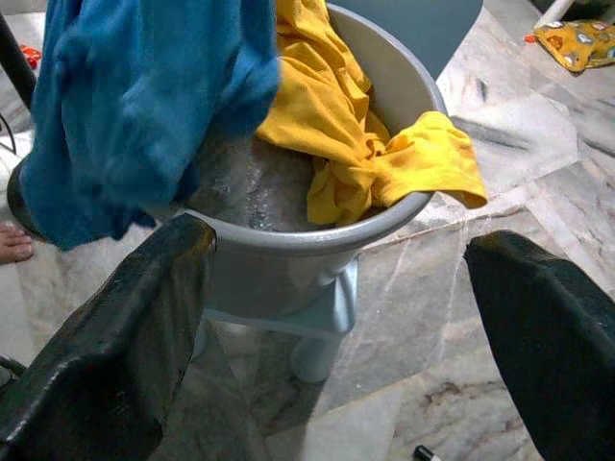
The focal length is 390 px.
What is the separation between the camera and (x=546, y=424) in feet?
0.233

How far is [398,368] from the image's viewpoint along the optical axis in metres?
0.860

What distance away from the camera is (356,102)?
1.443ft

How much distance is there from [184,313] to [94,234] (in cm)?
23.2

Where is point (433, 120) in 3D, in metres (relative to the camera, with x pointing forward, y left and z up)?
(0.375, -0.123, 0.104)

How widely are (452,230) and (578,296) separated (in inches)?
41.93

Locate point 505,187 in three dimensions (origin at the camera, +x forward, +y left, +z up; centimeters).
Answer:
(118.8, -61.2, 12.2)

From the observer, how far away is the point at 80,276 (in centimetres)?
84.7

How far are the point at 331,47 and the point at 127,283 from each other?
38.3cm

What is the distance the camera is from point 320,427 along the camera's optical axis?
777mm

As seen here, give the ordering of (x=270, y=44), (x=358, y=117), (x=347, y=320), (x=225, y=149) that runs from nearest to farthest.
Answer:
(x=270, y=44) → (x=225, y=149) → (x=358, y=117) → (x=347, y=320)

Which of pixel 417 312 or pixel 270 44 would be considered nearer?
pixel 270 44

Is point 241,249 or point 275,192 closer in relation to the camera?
point 241,249

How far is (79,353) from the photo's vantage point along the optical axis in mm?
55

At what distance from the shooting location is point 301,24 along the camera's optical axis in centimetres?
37.5

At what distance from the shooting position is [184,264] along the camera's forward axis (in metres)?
0.078

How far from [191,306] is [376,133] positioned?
1.405 ft

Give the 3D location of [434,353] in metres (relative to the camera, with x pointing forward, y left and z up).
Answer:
(0.890, -0.293, -0.293)

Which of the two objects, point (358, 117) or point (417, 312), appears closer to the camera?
point (358, 117)

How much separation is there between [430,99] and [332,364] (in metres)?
0.617

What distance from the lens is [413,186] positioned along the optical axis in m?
0.330

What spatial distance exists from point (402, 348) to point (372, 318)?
9.3cm

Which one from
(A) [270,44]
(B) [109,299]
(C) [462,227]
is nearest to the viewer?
(B) [109,299]
